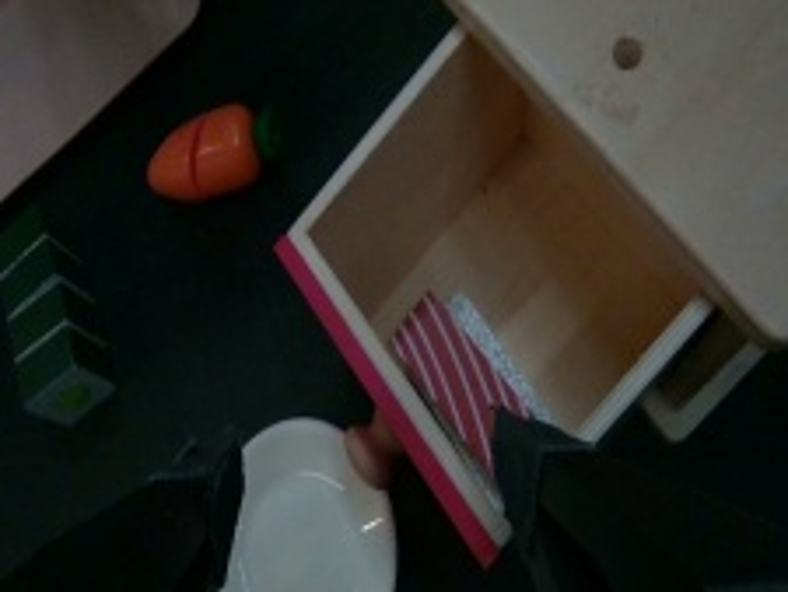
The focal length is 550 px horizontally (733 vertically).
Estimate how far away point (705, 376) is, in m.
0.215
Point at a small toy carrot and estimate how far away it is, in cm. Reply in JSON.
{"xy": [222, 148], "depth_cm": 30.9}
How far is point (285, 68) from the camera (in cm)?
34.6
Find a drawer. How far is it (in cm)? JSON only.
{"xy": [467, 183], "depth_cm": 26.6}
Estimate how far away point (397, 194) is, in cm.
23.1
